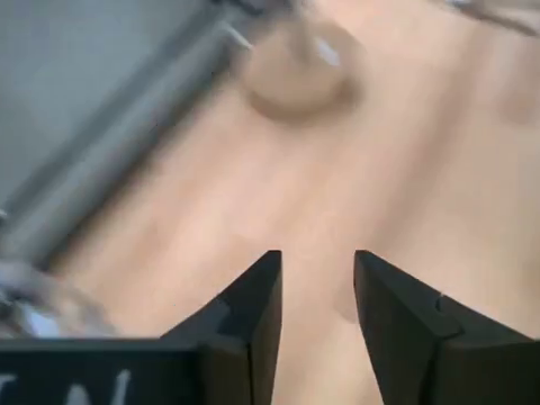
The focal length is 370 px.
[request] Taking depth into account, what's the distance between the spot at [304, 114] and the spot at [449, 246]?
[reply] 19.9 centimetres
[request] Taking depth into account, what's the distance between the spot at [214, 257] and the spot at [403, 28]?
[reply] 37.2 centimetres
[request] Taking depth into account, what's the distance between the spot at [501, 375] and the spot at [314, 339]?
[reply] 27.4 centimetres
